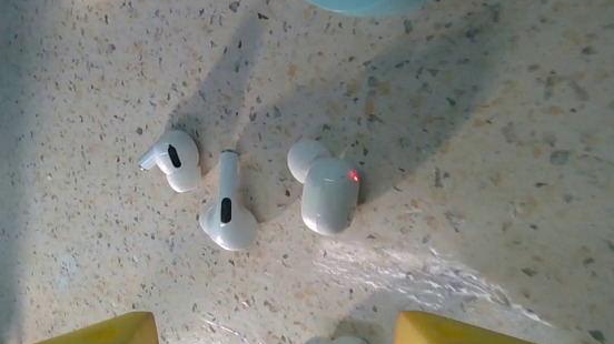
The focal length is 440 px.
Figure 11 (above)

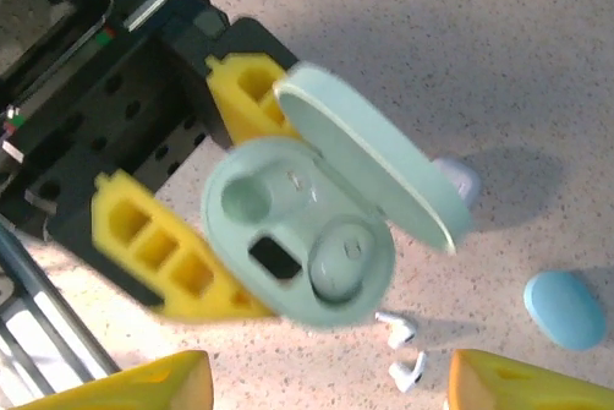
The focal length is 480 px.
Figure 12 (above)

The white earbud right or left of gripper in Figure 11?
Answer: Left.
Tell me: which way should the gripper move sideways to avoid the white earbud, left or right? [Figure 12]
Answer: Left.
